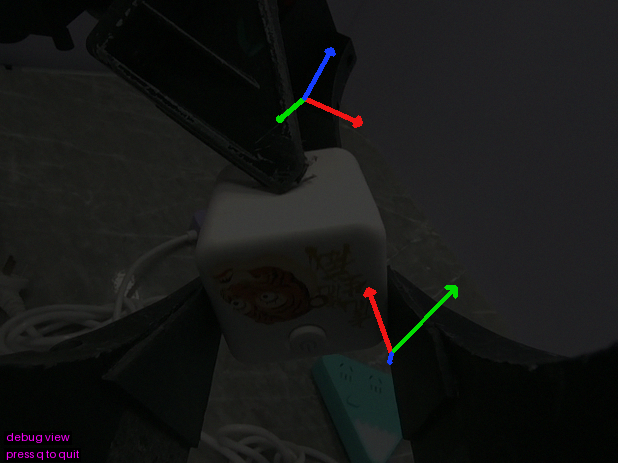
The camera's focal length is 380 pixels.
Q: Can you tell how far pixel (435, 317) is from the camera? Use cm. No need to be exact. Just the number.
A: 9
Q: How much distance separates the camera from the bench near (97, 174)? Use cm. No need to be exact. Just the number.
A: 51
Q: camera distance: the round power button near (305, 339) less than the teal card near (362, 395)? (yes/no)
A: Yes
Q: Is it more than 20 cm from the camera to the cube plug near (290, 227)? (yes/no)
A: No
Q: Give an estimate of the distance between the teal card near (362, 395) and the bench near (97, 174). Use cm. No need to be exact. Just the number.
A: 45
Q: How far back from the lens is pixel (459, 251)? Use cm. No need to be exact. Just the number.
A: 74
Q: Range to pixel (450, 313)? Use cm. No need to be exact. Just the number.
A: 10
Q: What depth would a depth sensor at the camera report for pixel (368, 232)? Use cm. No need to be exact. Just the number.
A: 11
